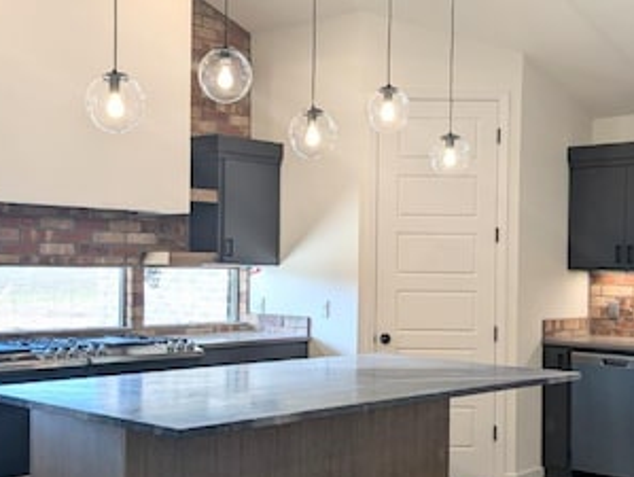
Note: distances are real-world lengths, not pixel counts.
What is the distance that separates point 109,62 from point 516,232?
2620 mm

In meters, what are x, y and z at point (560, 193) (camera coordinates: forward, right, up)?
(6.64, 1.61, 0.29)

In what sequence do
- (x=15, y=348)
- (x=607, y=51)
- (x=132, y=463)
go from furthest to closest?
1. (x=607, y=51)
2. (x=15, y=348)
3. (x=132, y=463)

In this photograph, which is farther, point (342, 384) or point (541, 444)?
point (541, 444)

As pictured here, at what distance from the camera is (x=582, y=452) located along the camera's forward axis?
6.27 metres

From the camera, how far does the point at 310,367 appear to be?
4524mm

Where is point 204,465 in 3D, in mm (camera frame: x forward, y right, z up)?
(3590, -401, -813)

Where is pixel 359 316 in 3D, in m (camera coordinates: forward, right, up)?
(6.10, 0.26, -0.48)

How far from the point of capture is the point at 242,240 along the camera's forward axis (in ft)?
20.6

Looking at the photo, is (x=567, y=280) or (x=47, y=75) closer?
(x=47, y=75)

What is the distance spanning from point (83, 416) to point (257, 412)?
544mm

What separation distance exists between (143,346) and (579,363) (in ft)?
9.02

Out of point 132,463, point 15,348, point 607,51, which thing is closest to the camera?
point 132,463

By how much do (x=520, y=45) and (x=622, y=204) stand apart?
1.23 m

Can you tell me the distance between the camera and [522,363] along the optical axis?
6.24 m

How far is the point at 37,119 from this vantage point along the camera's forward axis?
5.26 meters

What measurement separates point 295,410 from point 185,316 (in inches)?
134

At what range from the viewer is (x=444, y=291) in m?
6.24

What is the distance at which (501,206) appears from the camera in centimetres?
624

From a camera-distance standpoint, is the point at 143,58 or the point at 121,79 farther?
the point at 143,58

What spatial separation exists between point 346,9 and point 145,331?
7.70ft

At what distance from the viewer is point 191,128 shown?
6.47 meters

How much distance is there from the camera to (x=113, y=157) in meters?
5.59
